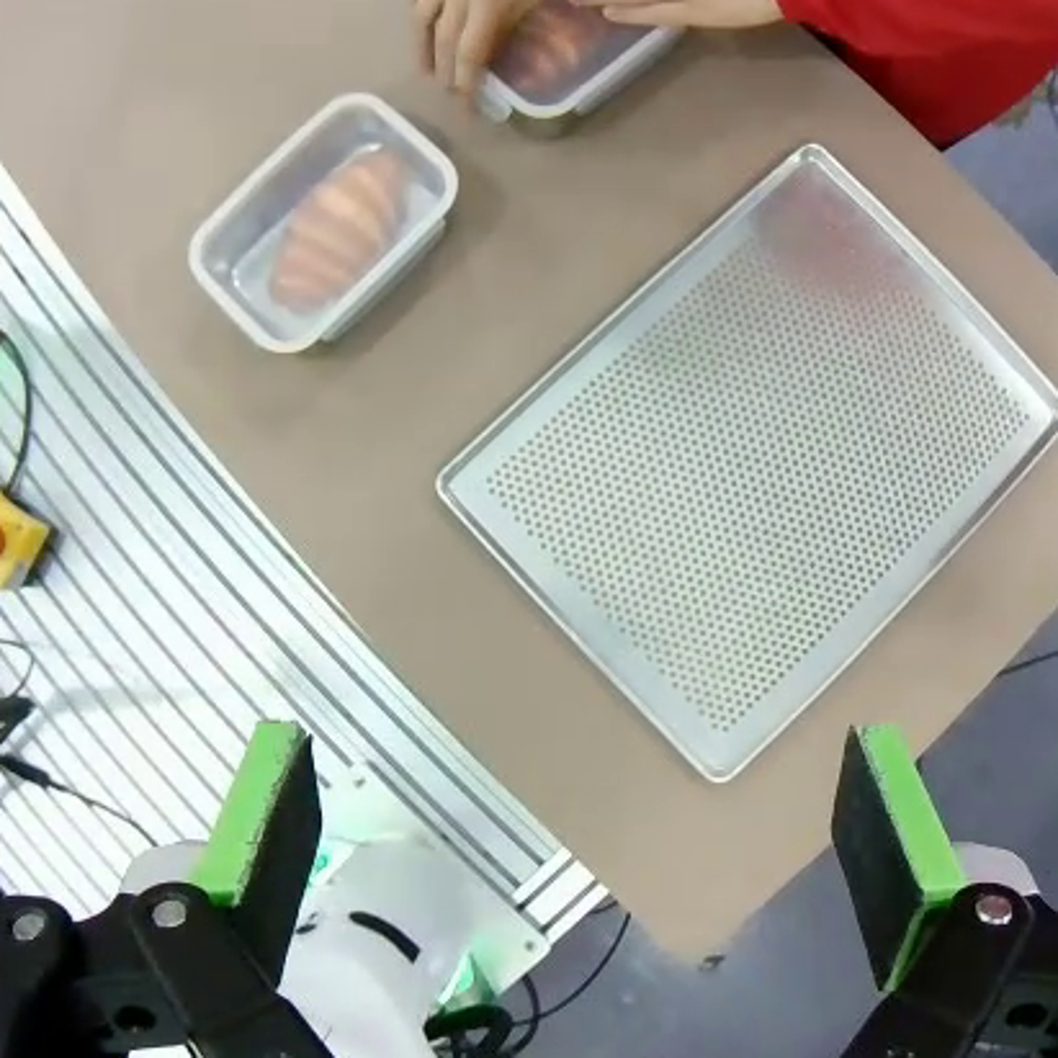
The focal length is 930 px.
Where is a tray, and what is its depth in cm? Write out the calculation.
Pixel: (752, 462)
Endpoints: (621, 309), (902, 606)
Span in the image = sqrt((902 - 621)^2 + (606 - 309)^2) = 409 px
Actual span ≈ 30.8 cm
Distance = focal length * actual span / span in the image = 930 * 30.8 / 409 = 70.0 cm
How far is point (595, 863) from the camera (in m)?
0.653
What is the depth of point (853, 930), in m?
1.506
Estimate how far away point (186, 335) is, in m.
0.695
